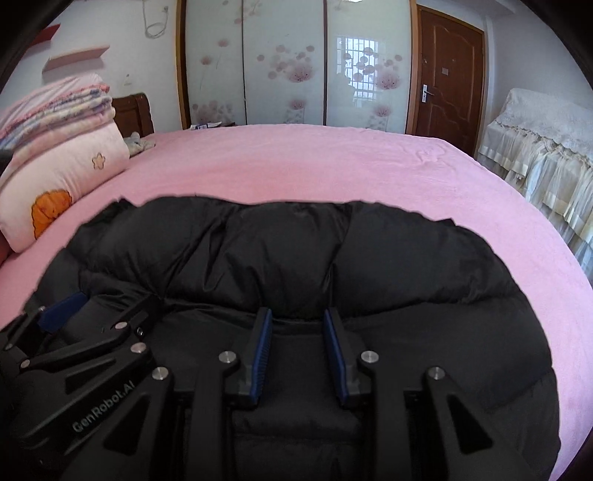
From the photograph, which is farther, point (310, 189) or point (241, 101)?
point (241, 101)

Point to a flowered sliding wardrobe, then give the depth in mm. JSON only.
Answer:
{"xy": [290, 62], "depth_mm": 1337}

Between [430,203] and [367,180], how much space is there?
13.9 cm

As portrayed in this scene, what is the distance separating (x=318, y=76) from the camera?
54.71 inches

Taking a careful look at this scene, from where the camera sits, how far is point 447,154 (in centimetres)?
71.5

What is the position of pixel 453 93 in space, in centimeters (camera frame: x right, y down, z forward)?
(168.2, -176.6, 155.0)

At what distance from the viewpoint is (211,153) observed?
2.190ft

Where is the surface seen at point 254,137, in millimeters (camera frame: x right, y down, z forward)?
(-180, -484, 835)

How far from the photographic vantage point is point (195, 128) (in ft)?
4.77

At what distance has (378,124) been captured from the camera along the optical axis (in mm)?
1554

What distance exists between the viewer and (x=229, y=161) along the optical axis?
1.846 ft

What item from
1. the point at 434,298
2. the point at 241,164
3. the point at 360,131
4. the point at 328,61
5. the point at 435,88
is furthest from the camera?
the point at 435,88

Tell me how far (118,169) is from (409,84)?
200.0 centimetres

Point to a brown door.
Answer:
[448, 74]

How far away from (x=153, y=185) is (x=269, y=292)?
20.84 inches

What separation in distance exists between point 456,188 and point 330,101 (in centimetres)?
152.6

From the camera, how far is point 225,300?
0.12 m

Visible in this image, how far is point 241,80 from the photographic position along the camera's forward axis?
4.864ft

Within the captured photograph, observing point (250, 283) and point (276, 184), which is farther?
point (276, 184)
